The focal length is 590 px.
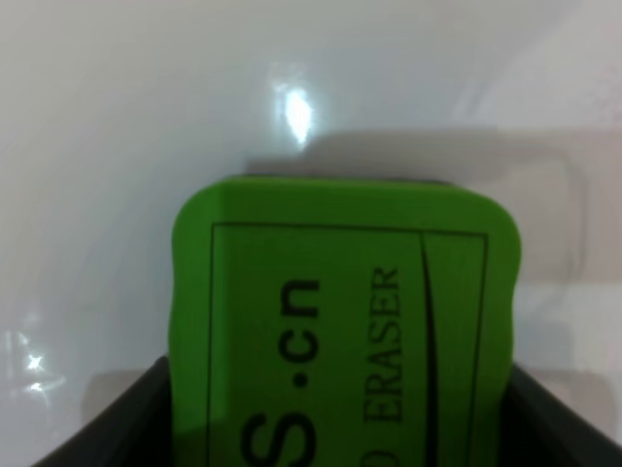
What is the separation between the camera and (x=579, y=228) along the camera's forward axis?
0.112 meters

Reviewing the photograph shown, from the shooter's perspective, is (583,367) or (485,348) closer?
(485,348)

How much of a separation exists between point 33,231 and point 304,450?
0.063 m

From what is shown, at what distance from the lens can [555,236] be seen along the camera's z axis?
0.112 metres

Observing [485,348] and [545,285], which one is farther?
[545,285]

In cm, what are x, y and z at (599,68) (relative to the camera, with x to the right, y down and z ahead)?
(5.0, -3.0, 10.6)

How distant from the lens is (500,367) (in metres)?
0.088

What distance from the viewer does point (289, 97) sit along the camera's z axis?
105mm

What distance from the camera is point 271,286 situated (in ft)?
0.279

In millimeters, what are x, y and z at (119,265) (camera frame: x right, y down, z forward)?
(-37, 5, 111)

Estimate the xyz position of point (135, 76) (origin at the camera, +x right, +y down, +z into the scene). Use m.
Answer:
(-0.032, -0.028, 0.104)

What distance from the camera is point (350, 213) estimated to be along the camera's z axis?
84 millimetres

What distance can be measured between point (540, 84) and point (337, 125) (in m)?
0.037

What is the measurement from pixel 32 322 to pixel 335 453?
64 millimetres

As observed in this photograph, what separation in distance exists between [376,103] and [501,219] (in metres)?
0.034

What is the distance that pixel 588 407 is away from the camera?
12.1 centimetres

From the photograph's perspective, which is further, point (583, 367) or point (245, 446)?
point (583, 367)

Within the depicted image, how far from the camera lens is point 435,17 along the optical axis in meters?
0.103

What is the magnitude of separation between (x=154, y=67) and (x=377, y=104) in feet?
0.131

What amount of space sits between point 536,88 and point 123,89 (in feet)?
0.240

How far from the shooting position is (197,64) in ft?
0.341
